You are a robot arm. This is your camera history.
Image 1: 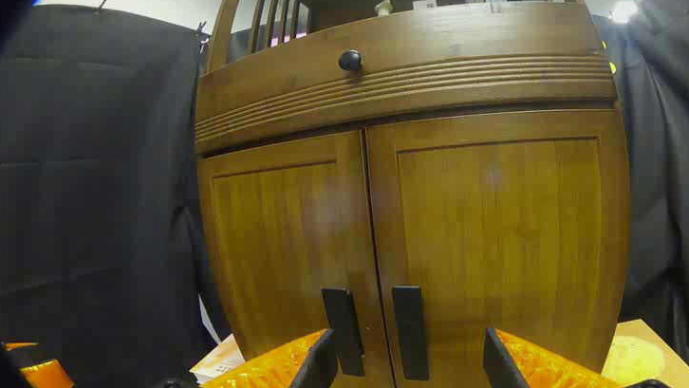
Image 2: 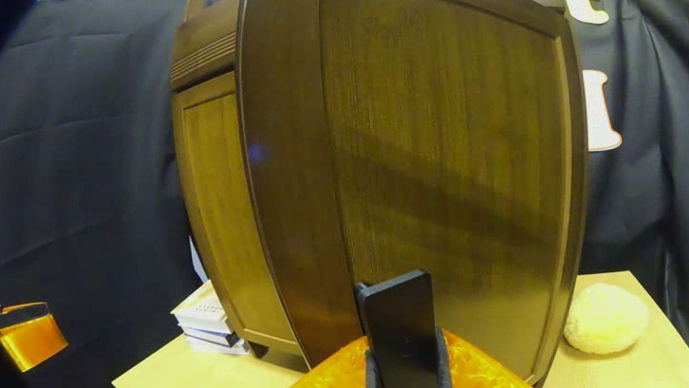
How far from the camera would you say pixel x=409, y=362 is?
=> 4.6 in
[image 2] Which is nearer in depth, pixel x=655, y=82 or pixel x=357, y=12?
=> pixel x=357, y=12
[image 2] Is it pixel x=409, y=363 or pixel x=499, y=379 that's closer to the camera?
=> pixel x=499, y=379
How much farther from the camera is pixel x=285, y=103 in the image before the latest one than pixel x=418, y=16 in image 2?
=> 9.2 in
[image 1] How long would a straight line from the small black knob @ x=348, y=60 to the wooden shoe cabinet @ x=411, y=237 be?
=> 9.0 in
